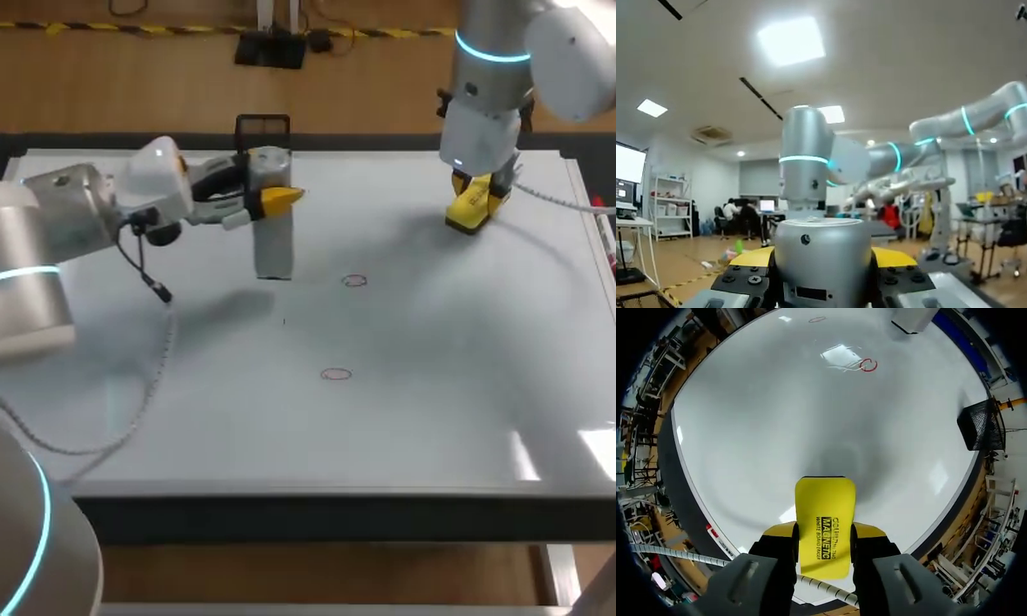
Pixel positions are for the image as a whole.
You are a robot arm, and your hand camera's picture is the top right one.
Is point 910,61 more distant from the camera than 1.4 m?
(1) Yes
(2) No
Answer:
(1) Yes
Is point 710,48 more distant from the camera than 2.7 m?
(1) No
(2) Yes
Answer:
(1) No
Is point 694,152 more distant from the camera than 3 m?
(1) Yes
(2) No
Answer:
(1) Yes
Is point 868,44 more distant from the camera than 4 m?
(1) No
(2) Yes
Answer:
(1) No
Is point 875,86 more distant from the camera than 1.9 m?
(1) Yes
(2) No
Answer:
(1) Yes
